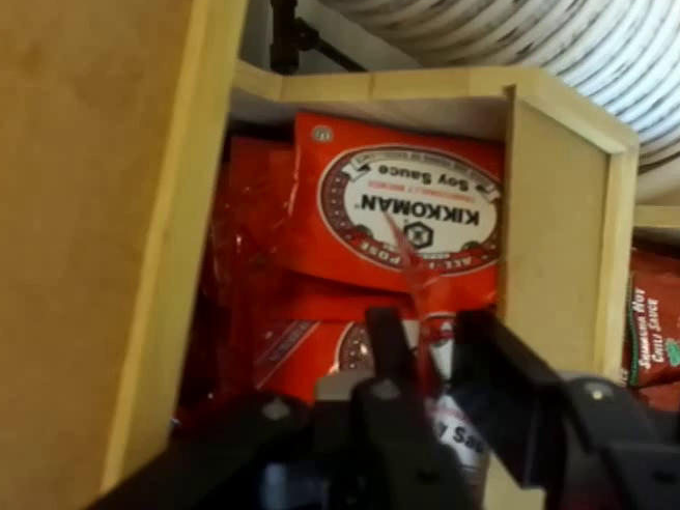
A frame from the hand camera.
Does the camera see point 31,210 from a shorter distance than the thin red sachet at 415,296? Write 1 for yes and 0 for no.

1

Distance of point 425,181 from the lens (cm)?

20.3 cm.

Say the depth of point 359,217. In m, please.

0.200 m.

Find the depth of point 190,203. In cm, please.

11.8 cm.

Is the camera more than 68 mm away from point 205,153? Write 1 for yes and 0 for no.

1

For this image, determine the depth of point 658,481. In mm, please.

98 mm.

